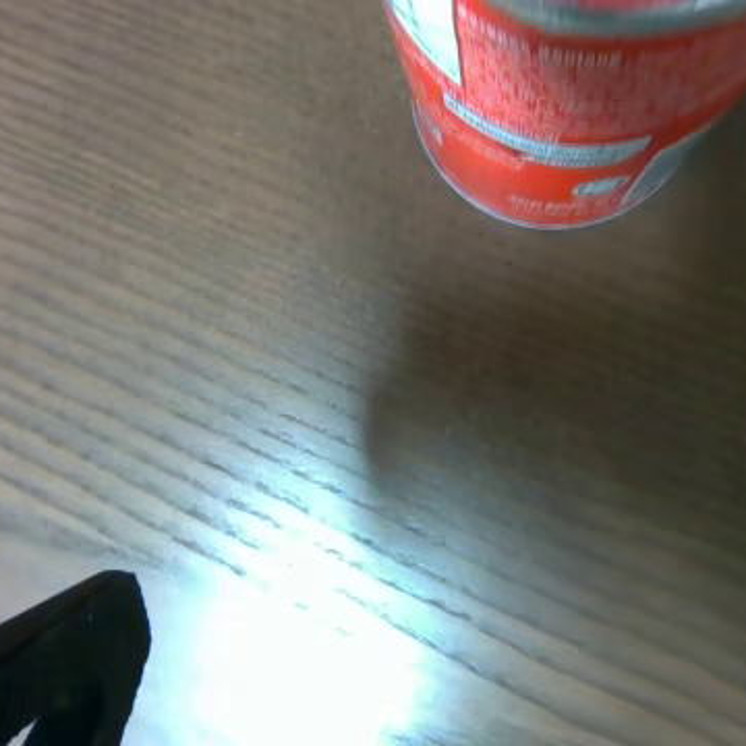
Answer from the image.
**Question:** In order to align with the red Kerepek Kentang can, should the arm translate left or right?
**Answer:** Right

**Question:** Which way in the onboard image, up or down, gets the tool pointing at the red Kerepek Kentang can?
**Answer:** Up

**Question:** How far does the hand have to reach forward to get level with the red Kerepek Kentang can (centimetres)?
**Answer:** 1.7 cm

